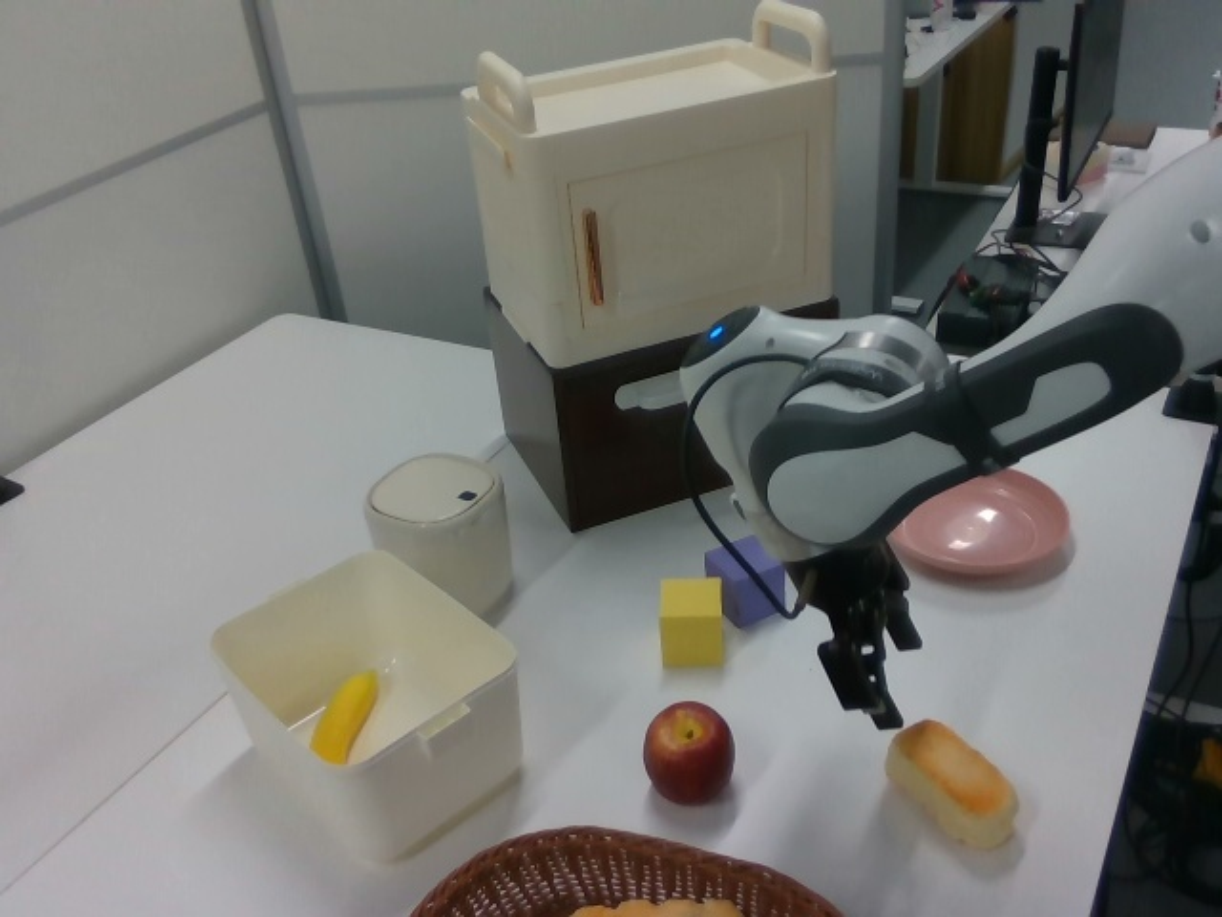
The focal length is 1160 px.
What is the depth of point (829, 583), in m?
0.869
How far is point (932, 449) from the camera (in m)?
0.665
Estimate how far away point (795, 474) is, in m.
0.701
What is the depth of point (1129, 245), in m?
0.613
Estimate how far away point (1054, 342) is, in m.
0.615
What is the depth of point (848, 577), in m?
0.865
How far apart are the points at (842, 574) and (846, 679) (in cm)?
8.0
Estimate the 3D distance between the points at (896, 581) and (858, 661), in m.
0.129
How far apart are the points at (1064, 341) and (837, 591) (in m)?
0.312
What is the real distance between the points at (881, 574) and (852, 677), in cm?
8.0
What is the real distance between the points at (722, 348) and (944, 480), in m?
0.185
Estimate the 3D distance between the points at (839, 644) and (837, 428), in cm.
23.9
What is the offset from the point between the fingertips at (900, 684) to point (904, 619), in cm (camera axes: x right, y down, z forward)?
0.7, -5.1, 1.6
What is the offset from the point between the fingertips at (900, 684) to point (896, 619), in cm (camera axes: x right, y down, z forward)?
0.2, -5.0, 1.9
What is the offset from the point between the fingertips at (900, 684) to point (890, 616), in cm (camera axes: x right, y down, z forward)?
-0.3, -5.3, 2.0
